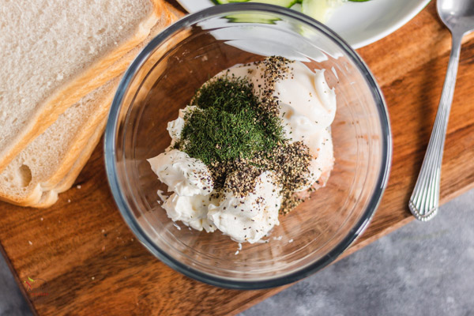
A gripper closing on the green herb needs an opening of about 5 cm.
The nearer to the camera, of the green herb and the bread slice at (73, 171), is the green herb.
